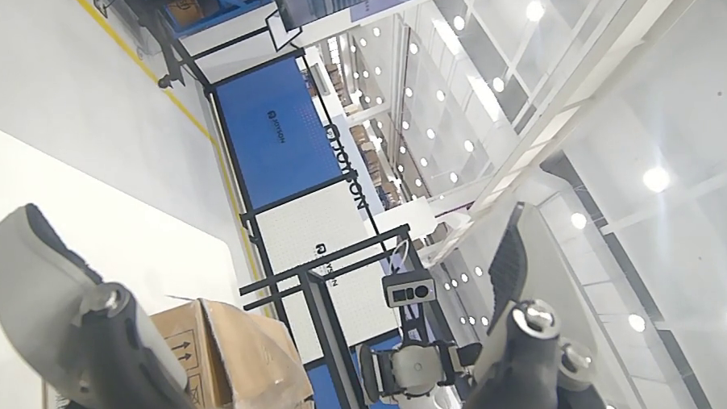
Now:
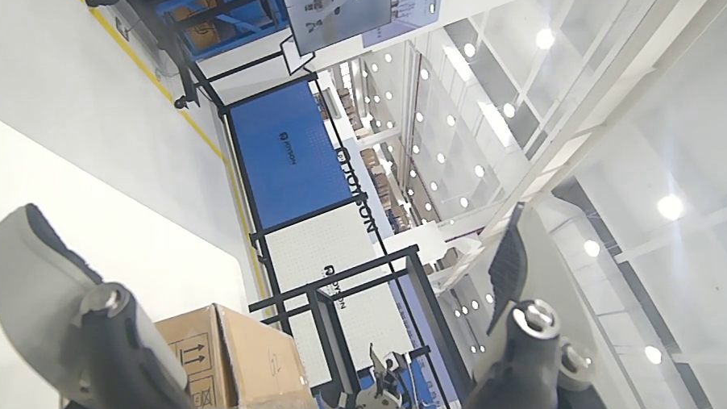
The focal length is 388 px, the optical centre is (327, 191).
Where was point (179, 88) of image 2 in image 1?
[162, 67]
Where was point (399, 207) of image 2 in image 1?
[389, 184]
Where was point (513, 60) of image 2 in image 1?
[502, 33]
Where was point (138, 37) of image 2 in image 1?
[117, 14]
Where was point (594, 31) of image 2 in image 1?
[584, 2]
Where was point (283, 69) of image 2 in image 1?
[269, 45]
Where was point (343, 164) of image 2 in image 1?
[333, 141]
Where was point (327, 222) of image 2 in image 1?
[318, 200]
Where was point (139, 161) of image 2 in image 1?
[124, 144]
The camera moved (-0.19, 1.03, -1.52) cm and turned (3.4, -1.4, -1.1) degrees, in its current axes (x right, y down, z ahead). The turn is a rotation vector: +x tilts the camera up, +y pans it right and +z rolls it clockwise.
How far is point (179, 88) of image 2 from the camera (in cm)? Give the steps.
In image 1: (162, 67)
Lens distortion: small
Without the rotation = (162, 67) rotated by (-3.4, 1.4, 1.1) degrees = (178, 90)
Shift in y = 90 - 88 = 2 px, too small to triangulate
Estimated depth ≈ 312.9 cm
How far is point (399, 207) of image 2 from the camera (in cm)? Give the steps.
In image 1: (389, 184)
Lens distortion: small
Without the rotation = (389, 184) rotated by (-3.4, 1.4, 1.1) degrees = (399, 208)
Shift in y = 208 - 207 = 1 px, too small to triangulate
Estimated depth ≈ 615.0 cm
